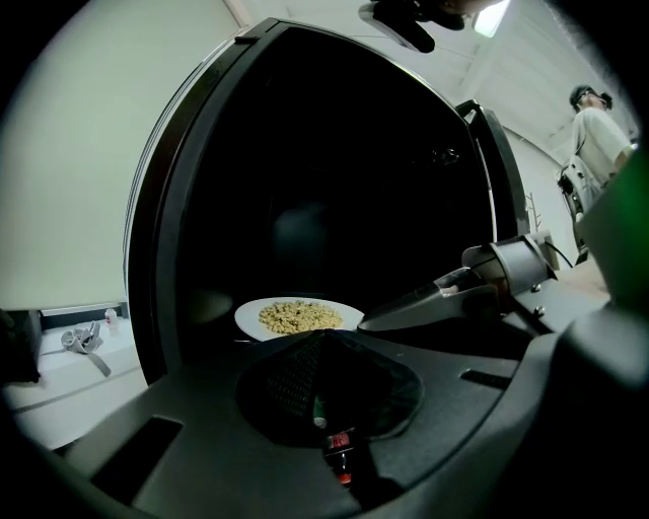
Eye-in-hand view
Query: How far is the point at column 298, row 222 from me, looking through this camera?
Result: Roughly 373 mm.
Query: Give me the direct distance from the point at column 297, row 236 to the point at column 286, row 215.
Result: Roughly 60 mm.
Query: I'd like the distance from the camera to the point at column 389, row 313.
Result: Roughly 115 mm.
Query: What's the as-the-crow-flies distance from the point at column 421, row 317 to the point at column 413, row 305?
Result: Roughly 12 mm.
